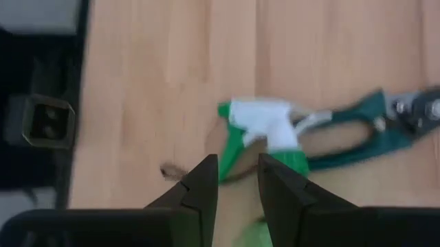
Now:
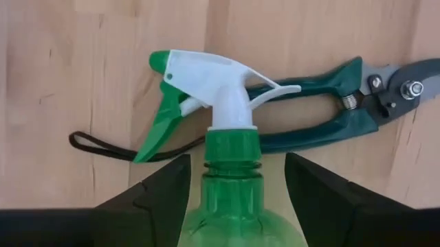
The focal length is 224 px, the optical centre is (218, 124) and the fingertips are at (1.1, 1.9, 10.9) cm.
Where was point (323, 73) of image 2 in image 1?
[351, 103]
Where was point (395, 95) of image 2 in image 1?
[420, 116]
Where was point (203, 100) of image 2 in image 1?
[259, 131]
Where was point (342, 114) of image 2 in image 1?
[374, 134]
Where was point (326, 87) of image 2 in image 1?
[355, 113]
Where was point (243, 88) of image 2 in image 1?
[288, 119]
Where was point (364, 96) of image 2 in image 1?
[390, 118]
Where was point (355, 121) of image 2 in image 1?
[387, 139]
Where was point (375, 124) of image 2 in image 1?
[407, 140]
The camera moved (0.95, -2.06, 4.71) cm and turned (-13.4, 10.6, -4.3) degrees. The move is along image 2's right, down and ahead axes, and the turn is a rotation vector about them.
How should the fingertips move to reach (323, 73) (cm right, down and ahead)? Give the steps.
Same point in image 1: (351, 103)
Lens distortion: small, but the point shifts too little to triangulate reliably
Depth ≈ 14.4 cm
Right of the camera = (x − centre x) × depth ÷ focal length = (323 − 218) × 14.4 ÷ 224 = 6.8 cm
Down from the camera = (y − centre y) × depth ÷ focal length = (73 − 124) × 14.4 ÷ 224 = -3.3 cm
Offset = (right, down, depth) − fingertips = (6.8, -3.3, 14.4) − (1.1, 1.9, 10.9) = (5.7, -5.2, 3.5) cm
Between the fingers? no
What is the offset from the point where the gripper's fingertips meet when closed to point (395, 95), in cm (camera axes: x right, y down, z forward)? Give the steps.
Same point in image 1: (420, 116)
Lens distortion: small
Corrected for the turn = (420, 116) rotated by (13.4, -10.6, 4.3) degrees = (361, 79)
Parallax in x = 361 − 395 = -34 px
Pixels from centre = 361 − 218 = 143 px
Depth = (focal length × move right − pixels from centre × move ahead) ÷ parallax = (224 × 0.95 − 143 × 4.71) ÷ (-34) = (212.8 − 673.53) ÷ (-34) = -460.73 ÷ (-34) = 13.6 cm
Right of the camera ≈ 10.9 cm
Down from the camera ≈ -1.8 cm
Offset = (right, down, depth) − fingertips = (10.9, -1.8, 13.6) − (1.1, 1.9, 10.9) = (9.8, -3.7, 2.7) cm
Between the fingers? no
